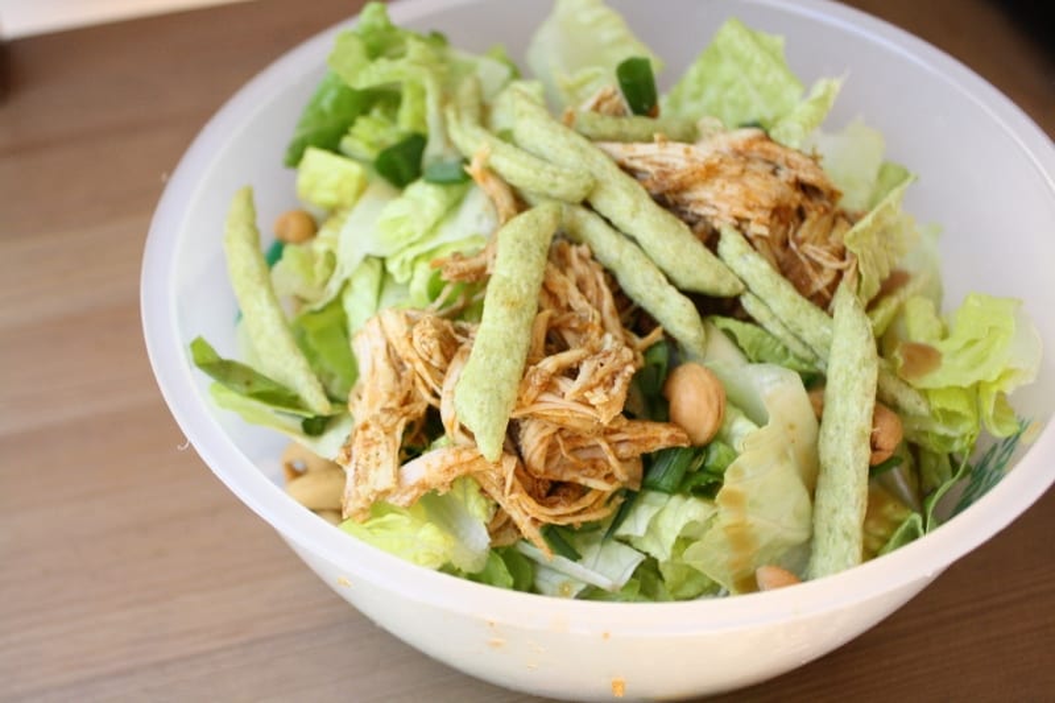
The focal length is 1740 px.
If you measured straight from the chopped romaine lettuce at 329,180 to the green tortilla strip at 844,439 with a ruler, what would you get in cm? ~16.7 cm
If you measured straight from the surface at 631,1 to the chopped green onion at 652,383 with a ruler, what would you get in cm? ~15.8 cm
If you measured straight from the surface at 835,54 to the surface at 1050,395 with a ruler, what would you get in cm? ~13.7 cm
So how far away from us is the chopped romaine lettuce at 329,180 in this picture in cm? ~49.0 cm
I'm checking: the chopped green onion at 652,383 further than 20 cm from the camera? yep
how much behind the green tortilla strip at 844,439 is the surface at 547,19
Answer in cm. ~11.5 cm
Which is nearer to the camera, would you say: the surface at 1050,395 or the surface at 835,54? the surface at 1050,395
Give the depth of the surface at 631,1 relative to the camera. Answer in cm. ~53.4 cm
